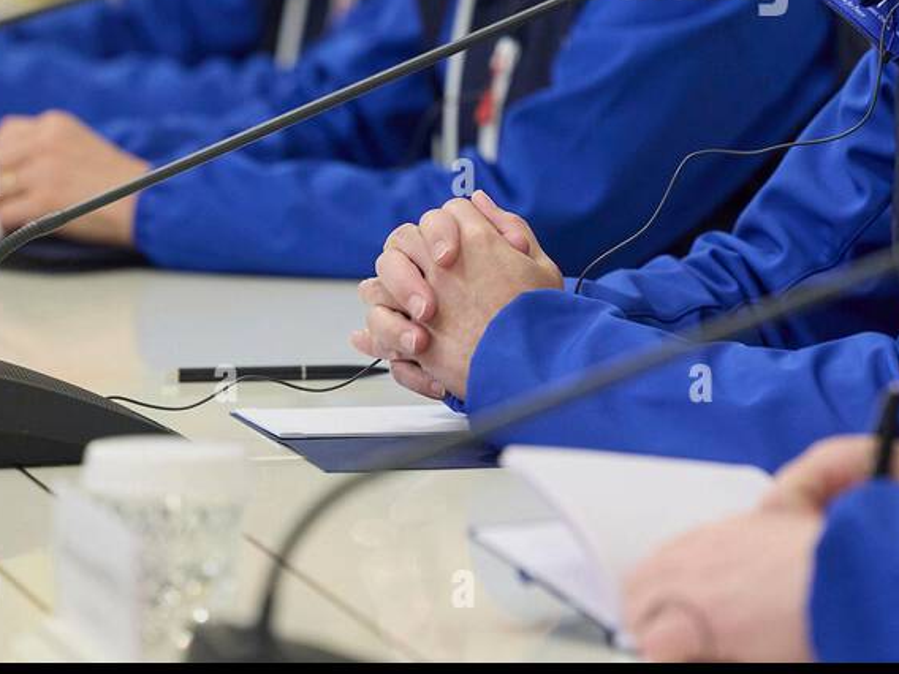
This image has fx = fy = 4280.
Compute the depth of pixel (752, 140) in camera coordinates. The camera is 3.00 metres from pixel (752, 140).
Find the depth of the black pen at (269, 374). Somewhere near 2.66 metres.
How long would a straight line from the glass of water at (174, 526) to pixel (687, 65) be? Best guess: 1.06 metres.
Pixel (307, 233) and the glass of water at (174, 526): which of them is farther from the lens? It's pixel (307, 233).
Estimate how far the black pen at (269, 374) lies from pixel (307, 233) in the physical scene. 0.43 metres
